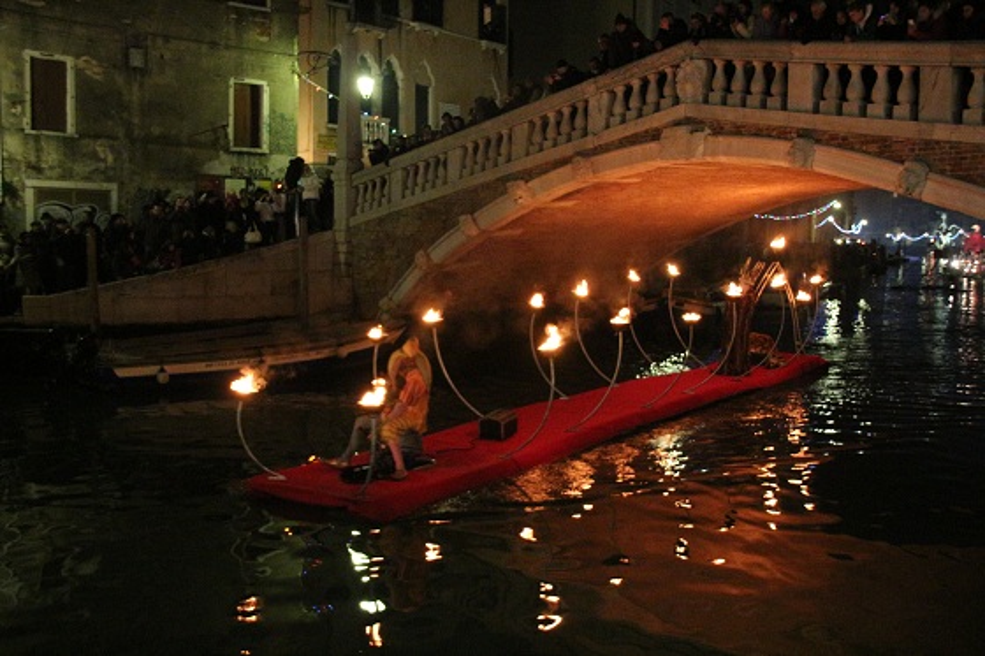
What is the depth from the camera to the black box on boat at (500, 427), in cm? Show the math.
Edges: (478, 425), (518, 425)
Actual span across the line of sight ~ 35.4 cm
Span in the image = 518 - 478 = 40 px
Focal length ~ 1070 px
Distance = focal length * actual span / span in the image = 1070 * 35.4 / 40 = 947.0 cm
